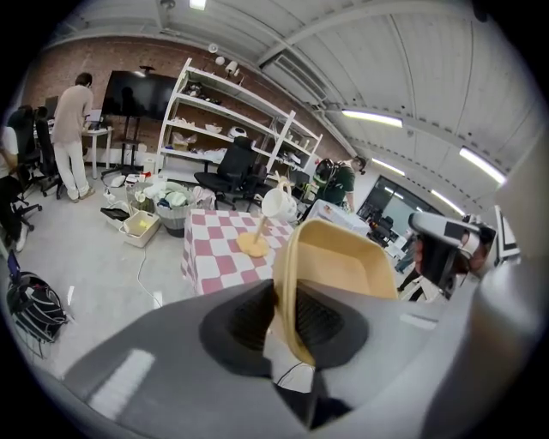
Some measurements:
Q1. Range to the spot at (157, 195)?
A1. about 0.82 meters

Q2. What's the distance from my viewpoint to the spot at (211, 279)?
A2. about 0.36 meters

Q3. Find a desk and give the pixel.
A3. (214, 249)

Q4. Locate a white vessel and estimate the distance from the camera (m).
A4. (276, 203), 0.43 meters

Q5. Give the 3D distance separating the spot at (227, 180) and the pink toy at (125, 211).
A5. There isn't a pink toy in this view.

